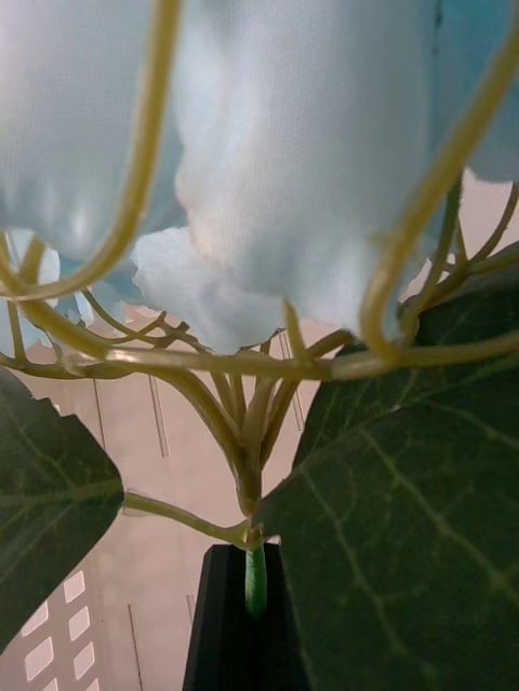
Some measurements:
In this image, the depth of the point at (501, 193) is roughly 32 cm.
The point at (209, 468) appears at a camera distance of 33 cm.
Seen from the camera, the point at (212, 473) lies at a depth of 33 cm.
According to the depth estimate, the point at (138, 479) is 34 cm from the camera.
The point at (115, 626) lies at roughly 32 cm from the camera.
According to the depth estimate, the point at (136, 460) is 34 cm from the camera.
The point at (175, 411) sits 34 cm from the camera.
